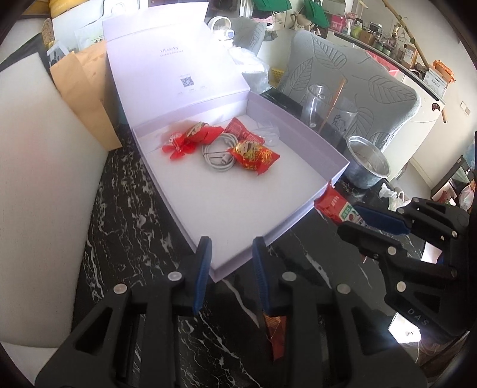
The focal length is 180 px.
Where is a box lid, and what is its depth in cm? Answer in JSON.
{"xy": [167, 62], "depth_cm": 24.5}
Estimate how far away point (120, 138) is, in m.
0.30
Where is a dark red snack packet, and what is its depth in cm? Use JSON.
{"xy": [254, 156], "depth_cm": 24.1}
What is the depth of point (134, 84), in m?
0.22
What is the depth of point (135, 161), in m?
0.27
